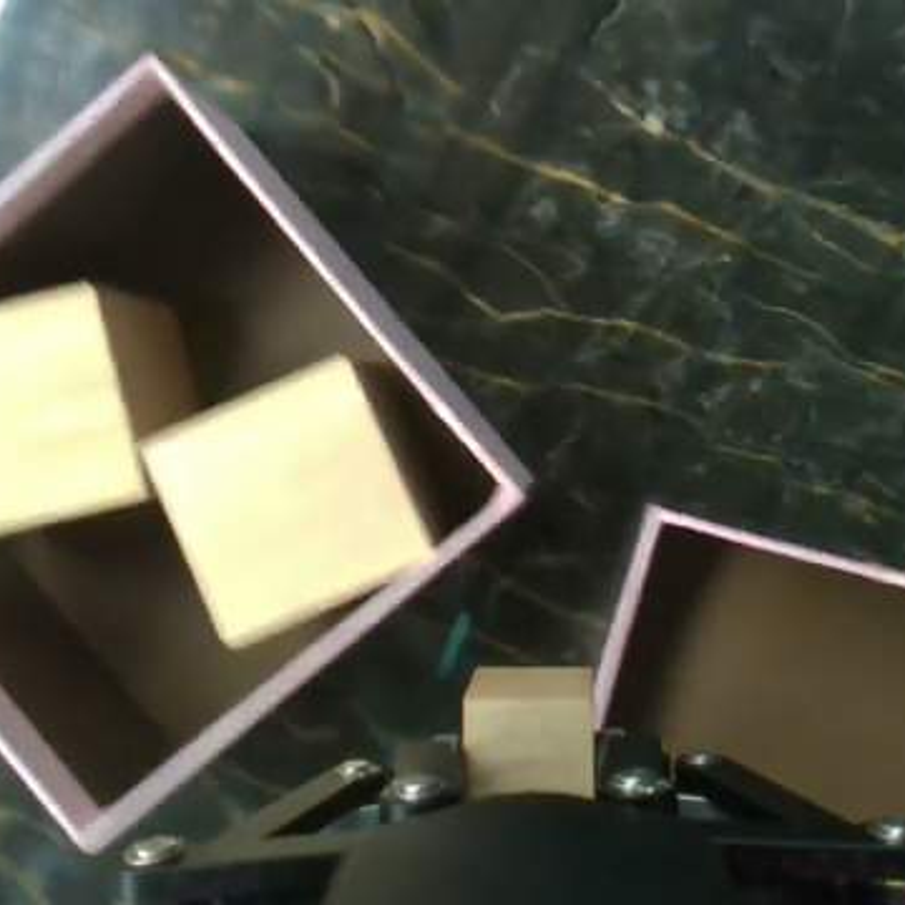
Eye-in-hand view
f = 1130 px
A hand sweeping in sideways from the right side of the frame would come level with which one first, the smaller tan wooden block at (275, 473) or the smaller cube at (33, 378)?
the smaller tan wooden block
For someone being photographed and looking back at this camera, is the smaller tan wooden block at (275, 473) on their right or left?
right
